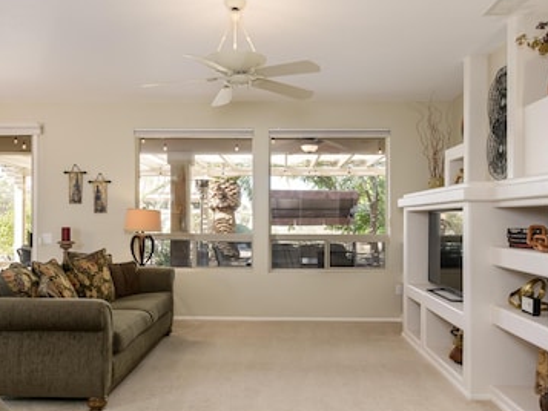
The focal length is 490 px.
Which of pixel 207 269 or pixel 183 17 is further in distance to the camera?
pixel 207 269

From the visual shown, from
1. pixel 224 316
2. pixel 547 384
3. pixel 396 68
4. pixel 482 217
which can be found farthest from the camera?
pixel 224 316

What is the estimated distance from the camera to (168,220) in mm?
5757

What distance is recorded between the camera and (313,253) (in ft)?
18.6

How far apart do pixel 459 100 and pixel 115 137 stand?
154 inches

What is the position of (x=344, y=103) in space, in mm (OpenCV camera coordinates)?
(812, -1173, 5656)

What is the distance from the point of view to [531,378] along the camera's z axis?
10.6 feet

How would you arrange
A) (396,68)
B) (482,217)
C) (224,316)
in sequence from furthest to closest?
(224,316), (396,68), (482,217)

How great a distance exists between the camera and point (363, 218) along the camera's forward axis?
5.71m

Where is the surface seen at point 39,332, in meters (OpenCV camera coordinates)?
(-1.48, 0.80, 3.01)

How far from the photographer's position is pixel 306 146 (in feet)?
18.9

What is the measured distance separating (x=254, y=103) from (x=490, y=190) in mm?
3088

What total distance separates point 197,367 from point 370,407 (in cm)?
145

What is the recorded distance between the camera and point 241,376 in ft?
11.7

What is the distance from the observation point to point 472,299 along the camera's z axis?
325 centimetres

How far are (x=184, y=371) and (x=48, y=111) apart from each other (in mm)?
3632

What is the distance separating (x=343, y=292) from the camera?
5.53 metres

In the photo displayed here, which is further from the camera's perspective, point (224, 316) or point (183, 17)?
point (224, 316)

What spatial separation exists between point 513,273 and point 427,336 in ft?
3.74

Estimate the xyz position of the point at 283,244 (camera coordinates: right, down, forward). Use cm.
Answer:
(11, 46, 567)

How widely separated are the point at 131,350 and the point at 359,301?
9.43 ft

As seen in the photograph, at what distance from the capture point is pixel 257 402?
121 inches
